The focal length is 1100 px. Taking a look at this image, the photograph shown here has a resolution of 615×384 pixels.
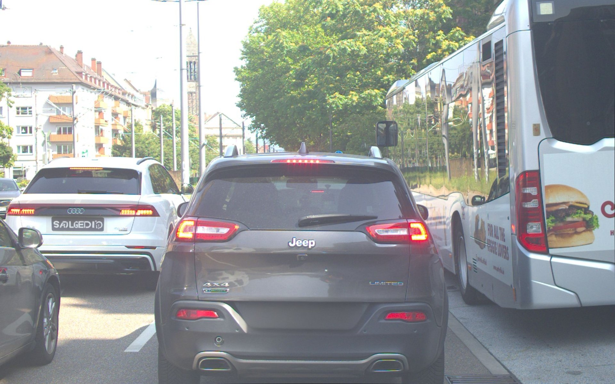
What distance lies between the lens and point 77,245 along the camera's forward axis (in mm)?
12733

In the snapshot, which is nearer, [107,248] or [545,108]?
[545,108]

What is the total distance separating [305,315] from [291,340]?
0.16 meters

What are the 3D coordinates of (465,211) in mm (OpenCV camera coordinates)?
(1780, 254, 12190)

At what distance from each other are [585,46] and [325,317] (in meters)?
3.62

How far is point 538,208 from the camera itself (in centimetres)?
880

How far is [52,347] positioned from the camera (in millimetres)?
8373

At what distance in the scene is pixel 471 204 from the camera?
11768mm

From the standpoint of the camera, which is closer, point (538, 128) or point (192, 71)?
point (538, 128)

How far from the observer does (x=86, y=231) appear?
41.8 ft

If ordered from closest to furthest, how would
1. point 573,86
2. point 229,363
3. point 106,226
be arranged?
point 229,363, point 573,86, point 106,226

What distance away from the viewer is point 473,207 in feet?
38.5

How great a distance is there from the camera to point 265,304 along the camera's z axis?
6313 millimetres

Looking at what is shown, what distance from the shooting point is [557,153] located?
344 inches

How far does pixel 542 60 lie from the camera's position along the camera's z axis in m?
8.69

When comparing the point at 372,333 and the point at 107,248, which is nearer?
the point at 372,333

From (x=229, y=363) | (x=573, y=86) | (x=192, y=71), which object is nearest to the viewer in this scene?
(x=229, y=363)

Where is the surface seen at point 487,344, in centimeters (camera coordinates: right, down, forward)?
(162, 139, 977)

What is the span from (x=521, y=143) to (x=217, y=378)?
141 inches

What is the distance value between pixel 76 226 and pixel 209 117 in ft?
140

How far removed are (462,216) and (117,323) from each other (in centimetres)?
416

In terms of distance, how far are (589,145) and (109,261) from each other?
6.08 meters

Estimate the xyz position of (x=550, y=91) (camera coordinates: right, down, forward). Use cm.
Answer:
(196, -77, 876)
